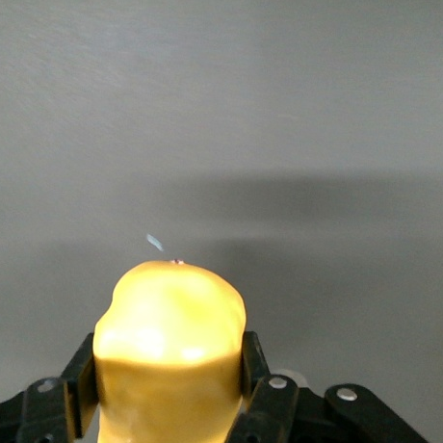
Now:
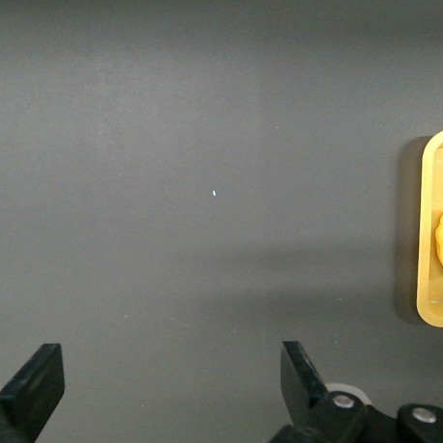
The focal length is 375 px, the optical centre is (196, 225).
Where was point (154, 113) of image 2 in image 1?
[28, 71]
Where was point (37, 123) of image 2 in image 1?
out of view
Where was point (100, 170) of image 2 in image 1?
out of view
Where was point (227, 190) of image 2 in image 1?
[183, 239]
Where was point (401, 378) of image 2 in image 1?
out of view
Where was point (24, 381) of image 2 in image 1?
on the gripper
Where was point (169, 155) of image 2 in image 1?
[62, 164]
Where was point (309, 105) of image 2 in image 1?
[368, 69]
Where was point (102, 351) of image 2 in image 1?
out of view
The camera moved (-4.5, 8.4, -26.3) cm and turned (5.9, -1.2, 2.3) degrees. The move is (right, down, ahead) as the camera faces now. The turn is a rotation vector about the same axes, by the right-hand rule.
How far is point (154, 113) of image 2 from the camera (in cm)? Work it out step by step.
In image 1: (28, 71)
Lens distortion: small
Corrected for the turn = (28, 71) rotated by (-5.9, 1.2, -2.3) degrees = (38, 122)
Shift in x = 38 - 154 = -116 px
Pixels from centre = 38 - 196 = -158 px
Depth = (focal length * move right - pixels from centre * move ahead) / shift = (375 * (-4.5) - (-158) * (-26.3)) / (-116) = (-1687.5 - 4155.4) / (-116) = -5842.9 / (-116) = 50.4 cm
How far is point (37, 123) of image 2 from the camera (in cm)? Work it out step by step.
In image 1: out of view, so can't triangulate
Estimated depth ~ 50.8 cm
